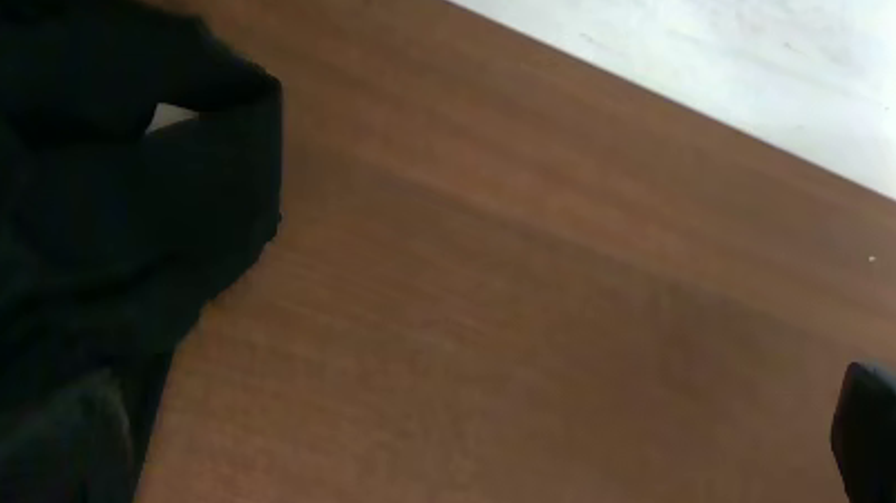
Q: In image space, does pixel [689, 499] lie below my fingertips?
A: Yes.
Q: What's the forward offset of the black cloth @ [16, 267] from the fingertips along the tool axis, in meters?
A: 0.202 m.
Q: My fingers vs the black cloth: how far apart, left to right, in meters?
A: Left 0.215 m.
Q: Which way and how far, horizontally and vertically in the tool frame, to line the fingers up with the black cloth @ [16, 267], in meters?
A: Left 0.215 m and down 0.121 m.
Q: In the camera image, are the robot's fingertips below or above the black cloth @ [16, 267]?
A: Below.
